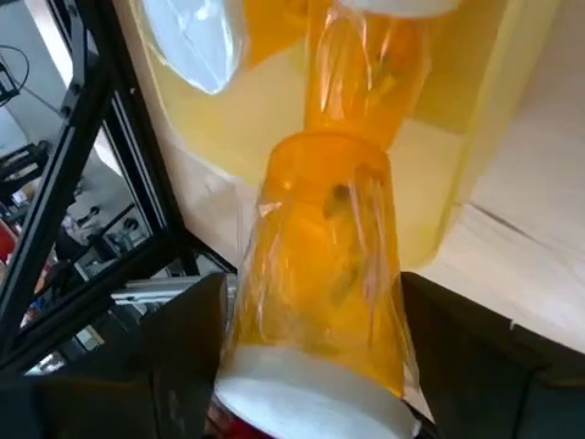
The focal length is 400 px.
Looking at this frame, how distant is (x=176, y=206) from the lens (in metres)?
0.418

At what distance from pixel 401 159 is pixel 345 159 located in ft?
0.281

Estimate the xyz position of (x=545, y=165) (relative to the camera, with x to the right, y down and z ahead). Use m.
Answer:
(0.087, -0.019, 0.138)

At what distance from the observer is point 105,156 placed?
19.26 inches

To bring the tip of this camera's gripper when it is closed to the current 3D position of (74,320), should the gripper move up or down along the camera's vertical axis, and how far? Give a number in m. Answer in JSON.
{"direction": "down", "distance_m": 0.081}

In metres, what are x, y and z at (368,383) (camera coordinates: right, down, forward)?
(0.015, 0.033, 0.080)

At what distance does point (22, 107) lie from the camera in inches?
130.47

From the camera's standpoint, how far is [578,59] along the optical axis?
4.50 inches

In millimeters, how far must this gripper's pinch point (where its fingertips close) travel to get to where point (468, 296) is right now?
125

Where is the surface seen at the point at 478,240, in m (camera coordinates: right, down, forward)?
(0.082, 0.009, 0.177)

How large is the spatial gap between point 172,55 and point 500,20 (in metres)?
0.100

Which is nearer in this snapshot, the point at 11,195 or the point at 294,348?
the point at 294,348

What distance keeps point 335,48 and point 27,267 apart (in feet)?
1.050

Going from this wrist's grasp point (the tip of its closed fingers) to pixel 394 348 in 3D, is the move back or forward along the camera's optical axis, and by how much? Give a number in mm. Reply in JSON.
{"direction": "back", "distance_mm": 21}

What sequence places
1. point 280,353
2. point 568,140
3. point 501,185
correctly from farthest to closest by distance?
point 501,185 > point 568,140 > point 280,353

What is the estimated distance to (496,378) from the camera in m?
0.068

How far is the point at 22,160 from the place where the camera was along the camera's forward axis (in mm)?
3420

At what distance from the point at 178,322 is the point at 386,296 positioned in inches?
1.85

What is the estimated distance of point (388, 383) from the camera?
0.083 m

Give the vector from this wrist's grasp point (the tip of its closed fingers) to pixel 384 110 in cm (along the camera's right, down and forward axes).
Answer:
(1.8, -4.9, 0.0)

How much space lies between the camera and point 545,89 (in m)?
0.124

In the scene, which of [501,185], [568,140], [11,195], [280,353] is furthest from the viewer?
[11,195]

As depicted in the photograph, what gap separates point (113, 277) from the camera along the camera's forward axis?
0.406 m

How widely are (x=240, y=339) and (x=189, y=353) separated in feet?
0.055

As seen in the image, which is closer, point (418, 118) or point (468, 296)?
point (418, 118)

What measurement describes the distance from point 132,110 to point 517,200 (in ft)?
0.948

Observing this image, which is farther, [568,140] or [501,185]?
[501,185]
